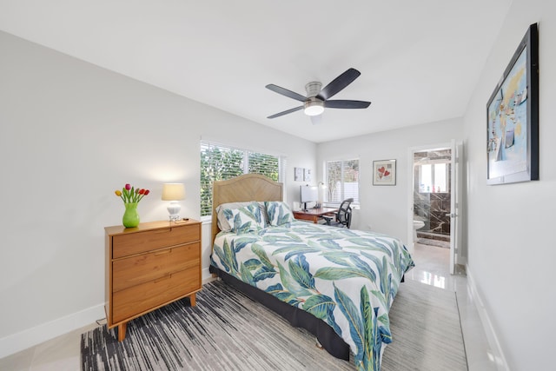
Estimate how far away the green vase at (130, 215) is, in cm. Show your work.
Edges: (130, 202), (130, 228)
Real size ≈ 25.8 cm
Size in pixels = 228 - 202 = 26 px
Focal length ≈ 200 px
Distance = focal length · real size / size in pixels = 200 · 25.8 / 26 = 198.5 cm
